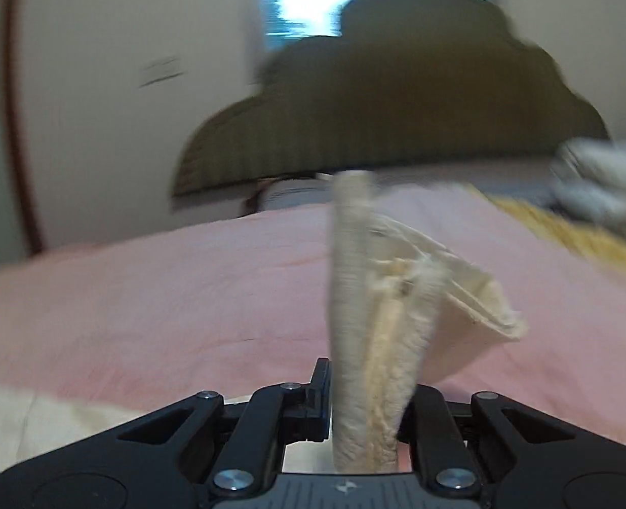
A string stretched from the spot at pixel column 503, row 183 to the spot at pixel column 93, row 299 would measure 1114 millimetres.
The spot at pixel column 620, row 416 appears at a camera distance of 180 millimetres.
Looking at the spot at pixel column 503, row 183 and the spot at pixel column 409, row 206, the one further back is the spot at pixel column 503, row 183.
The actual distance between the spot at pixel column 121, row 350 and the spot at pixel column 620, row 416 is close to 470 millimetres.
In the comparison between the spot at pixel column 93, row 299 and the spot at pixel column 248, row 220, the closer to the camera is the spot at pixel column 93, row 299.
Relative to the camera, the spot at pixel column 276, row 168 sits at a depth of 1453 millimetres.
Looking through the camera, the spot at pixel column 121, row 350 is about 369 millimetres away.
